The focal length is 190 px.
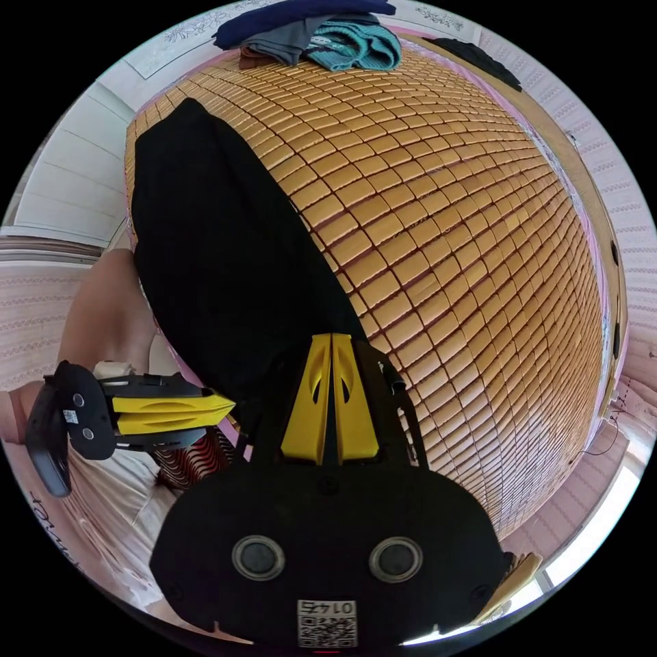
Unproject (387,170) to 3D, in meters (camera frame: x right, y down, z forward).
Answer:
(0.072, -0.208, 0.179)

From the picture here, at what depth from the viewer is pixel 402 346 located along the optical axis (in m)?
0.207

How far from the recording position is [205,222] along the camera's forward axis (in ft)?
0.553

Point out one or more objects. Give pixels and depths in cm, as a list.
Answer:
- mat (445, 226): 19.0 cm

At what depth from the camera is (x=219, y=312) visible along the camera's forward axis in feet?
0.618

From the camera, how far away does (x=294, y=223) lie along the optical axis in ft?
0.576

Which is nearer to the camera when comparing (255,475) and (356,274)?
(255,475)

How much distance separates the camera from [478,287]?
0.202 meters

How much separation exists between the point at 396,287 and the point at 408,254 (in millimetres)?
41

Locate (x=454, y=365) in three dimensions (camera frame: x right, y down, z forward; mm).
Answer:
(157, 35, 213)

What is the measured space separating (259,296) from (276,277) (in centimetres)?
2.6

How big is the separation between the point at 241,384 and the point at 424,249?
10.33 inches

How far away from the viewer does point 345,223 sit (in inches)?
7.37

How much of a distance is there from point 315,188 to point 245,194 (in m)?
0.080

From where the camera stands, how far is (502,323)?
0.685 feet

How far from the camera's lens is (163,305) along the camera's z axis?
18.5 cm

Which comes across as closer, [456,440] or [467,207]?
[467,207]

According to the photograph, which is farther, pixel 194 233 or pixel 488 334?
pixel 488 334
